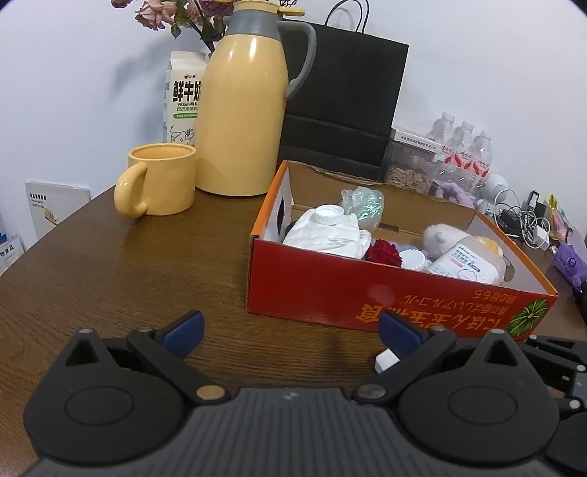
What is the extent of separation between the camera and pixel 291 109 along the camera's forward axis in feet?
1.624

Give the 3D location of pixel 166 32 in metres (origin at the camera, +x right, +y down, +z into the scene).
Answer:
(-0.320, -0.541, 0.485)

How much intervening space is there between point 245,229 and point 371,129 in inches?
13.17

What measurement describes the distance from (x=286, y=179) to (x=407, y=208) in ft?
0.642

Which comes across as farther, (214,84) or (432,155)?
(432,155)

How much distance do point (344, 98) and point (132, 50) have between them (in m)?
0.583

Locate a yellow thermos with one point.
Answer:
(242, 110)

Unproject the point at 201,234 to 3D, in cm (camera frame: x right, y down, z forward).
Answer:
(-10.7, -1.3, 31.3)

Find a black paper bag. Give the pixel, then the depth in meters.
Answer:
(345, 103), 0.475 meters

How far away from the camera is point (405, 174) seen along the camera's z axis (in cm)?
51.8

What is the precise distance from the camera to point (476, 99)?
20.28 inches

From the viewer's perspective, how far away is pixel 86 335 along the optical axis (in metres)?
0.074

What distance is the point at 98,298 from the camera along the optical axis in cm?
19.4

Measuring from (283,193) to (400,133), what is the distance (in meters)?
0.286

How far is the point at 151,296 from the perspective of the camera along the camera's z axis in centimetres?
21.4

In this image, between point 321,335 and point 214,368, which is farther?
point 321,335

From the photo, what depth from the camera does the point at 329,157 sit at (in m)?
0.528

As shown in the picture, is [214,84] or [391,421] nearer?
[391,421]

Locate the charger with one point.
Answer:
(385,361)

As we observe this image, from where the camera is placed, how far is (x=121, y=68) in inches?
20.69
